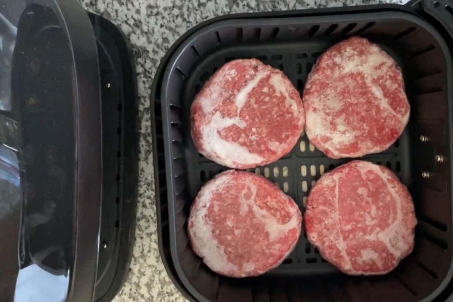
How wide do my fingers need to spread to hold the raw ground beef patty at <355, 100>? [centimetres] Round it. Probably around 9 cm.
